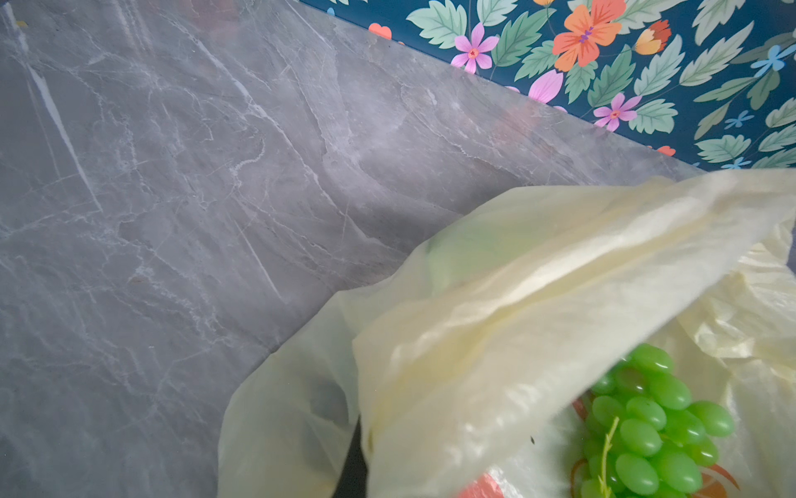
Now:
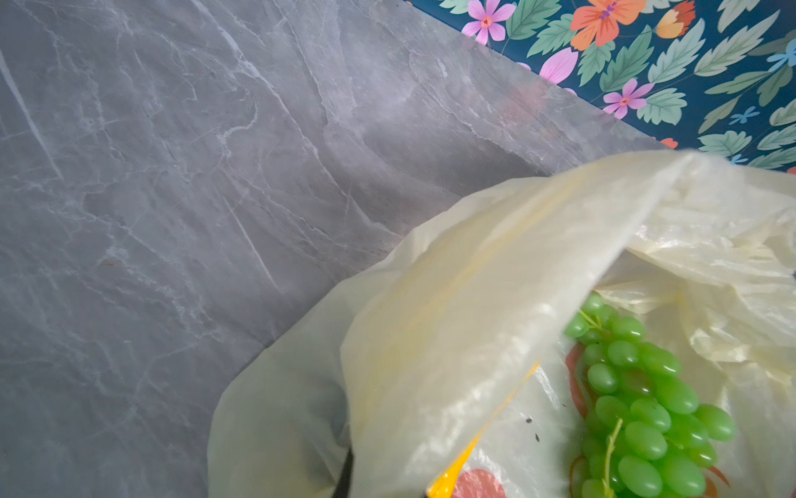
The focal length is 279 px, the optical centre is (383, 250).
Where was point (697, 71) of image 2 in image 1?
[682, 82]
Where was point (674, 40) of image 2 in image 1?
[654, 55]
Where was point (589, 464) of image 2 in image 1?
[589, 465]
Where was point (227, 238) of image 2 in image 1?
[238, 256]
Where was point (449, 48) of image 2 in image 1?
[438, 79]
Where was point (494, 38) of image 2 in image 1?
[482, 67]
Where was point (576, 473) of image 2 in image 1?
[578, 476]
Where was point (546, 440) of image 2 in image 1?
[542, 442]
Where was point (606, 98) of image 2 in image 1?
[596, 113]
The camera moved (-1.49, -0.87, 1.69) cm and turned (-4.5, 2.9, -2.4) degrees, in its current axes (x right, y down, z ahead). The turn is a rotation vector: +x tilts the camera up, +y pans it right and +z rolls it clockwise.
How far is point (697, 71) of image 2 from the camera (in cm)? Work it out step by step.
In image 1: (682, 82)
Lens distortion: small, but non-square pixels can throw off triangulation
Estimated depth ≈ 37.3 cm
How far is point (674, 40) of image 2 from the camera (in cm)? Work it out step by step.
In image 1: (654, 55)
Lens distortion: small, but non-square pixels can throw off triangulation
Estimated depth ≈ 34.9 cm
